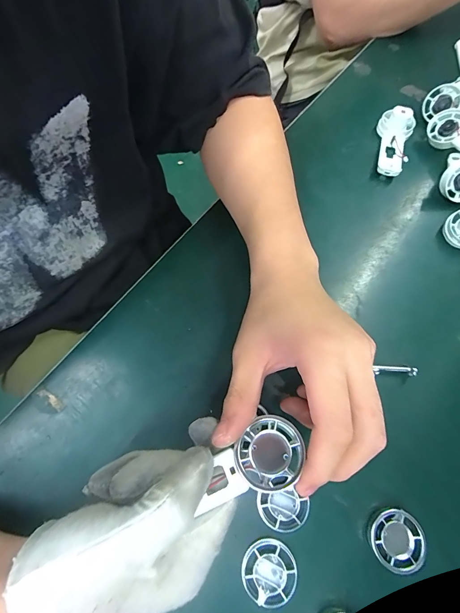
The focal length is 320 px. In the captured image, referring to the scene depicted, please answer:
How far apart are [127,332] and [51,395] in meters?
0.08

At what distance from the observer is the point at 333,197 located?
35.8cm

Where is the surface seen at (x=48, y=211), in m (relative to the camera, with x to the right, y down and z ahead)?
(-0.180, -0.094, 0.319)

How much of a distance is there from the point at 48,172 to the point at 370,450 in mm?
332

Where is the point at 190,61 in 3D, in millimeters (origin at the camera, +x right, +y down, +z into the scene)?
(-32, -200, 263)

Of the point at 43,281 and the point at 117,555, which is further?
the point at 43,281

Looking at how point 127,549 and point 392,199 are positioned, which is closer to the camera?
point 127,549

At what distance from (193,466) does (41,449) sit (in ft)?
0.56

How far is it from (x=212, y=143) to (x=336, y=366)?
0.824ft

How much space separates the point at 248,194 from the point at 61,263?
0.707 ft

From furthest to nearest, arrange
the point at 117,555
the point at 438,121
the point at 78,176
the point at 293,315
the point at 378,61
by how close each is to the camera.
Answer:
the point at 378,61 → the point at 438,121 → the point at 78,176 → the point at 293,315 → the point at 117,555

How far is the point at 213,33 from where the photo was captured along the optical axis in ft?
0.85

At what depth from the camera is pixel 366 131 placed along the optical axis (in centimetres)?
40.6

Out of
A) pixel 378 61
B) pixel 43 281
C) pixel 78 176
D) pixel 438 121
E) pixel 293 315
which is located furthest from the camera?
pixel 378 61

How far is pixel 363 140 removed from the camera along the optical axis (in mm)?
397

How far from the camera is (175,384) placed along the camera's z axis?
0.945 feet

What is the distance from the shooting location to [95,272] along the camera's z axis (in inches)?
15.40

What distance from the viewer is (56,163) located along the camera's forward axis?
0.951 ft

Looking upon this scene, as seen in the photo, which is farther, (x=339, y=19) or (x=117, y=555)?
(x=339, y=19)

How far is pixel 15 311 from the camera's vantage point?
33.1 centimetres

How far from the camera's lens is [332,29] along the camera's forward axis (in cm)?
47.5

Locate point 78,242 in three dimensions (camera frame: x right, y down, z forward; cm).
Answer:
(-16.7, -7.0, 35.6)

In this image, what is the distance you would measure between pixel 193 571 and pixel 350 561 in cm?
14.8
